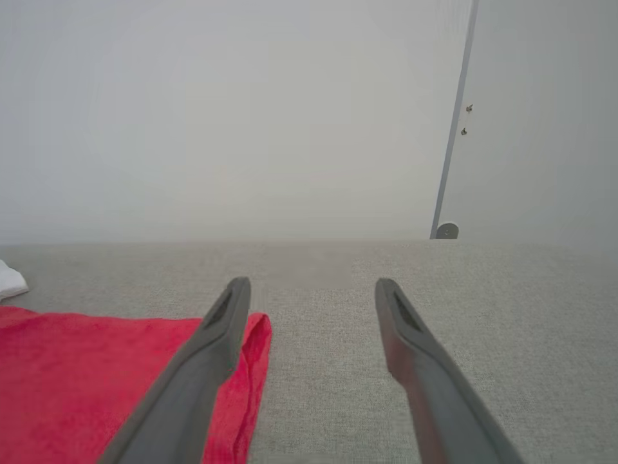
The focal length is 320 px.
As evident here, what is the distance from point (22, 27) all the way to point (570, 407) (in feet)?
2.406

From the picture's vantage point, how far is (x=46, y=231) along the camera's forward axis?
616mm

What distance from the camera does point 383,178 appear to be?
0.555 metres

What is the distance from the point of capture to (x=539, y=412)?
7.87 inches

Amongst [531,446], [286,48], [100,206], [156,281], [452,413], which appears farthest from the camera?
[100,206]

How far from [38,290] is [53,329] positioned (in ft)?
0.359

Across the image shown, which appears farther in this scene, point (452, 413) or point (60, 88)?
point (60, 88)

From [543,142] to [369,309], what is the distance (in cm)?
48.0

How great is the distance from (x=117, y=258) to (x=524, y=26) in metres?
0.634

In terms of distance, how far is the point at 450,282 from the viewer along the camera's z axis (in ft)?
1.030

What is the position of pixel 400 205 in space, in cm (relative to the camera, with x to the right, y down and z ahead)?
(16.7, -4.9, 58.2)

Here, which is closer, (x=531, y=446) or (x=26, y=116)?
(x=531, y=446)

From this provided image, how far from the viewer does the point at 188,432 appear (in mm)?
63

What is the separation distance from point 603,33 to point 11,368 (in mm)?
787

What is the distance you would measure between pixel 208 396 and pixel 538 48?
61.1 centimetres

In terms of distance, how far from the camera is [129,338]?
0.838 ft

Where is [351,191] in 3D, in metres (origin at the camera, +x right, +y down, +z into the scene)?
(0.075, -0.073, 0.567)

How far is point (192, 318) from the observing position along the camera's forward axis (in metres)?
0.280

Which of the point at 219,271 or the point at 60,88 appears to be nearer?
the point at 219,271

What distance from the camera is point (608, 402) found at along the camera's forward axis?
202 mm

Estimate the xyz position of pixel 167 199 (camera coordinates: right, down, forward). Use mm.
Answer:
(-256, -59, 577)

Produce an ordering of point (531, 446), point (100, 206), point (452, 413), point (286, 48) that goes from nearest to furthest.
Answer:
point (452, 413)
point (531, 446)
point (286, 48)
point (100, 206)

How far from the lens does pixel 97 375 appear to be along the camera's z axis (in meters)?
0.228
